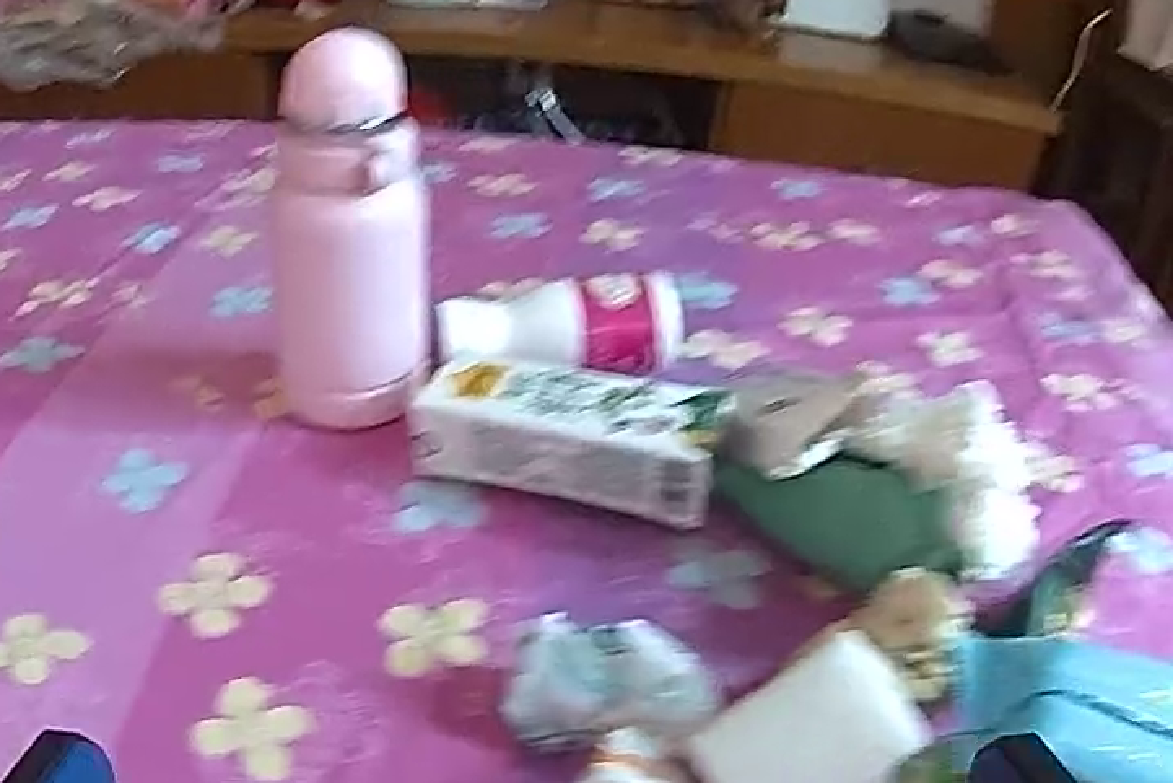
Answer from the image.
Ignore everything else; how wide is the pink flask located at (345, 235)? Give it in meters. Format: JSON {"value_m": 0.068}
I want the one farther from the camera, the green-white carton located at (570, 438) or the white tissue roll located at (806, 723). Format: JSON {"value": "green-white carton"}
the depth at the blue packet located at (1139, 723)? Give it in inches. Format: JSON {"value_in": 9.6}
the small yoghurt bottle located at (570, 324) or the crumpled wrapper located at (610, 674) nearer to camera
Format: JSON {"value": "crumpled wrapper"}
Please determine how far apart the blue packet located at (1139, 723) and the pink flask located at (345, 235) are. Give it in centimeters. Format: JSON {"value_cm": 33.3}
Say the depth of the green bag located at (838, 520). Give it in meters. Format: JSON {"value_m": 0.358}
